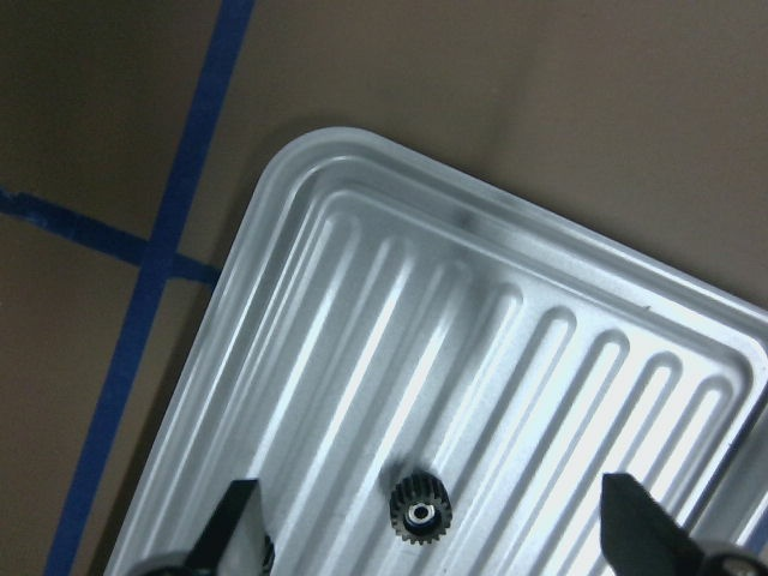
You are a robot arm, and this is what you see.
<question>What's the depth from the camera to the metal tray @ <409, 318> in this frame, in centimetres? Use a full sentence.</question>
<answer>Seen from the camera, the metal tray @ <409, 318> lies at a depth of 19.4 cm.</answer>
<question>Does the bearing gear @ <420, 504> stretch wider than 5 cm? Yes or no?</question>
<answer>No.</answer>
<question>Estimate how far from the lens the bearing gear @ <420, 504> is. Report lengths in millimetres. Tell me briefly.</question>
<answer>The bearing gear @ <420, 504> is at a depth of 196 mm.</answer>
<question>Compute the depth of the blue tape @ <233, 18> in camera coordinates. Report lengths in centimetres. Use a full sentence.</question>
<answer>The blue tape @ <233, 18> has a depth from the camera of 18.0 cm.</answer>
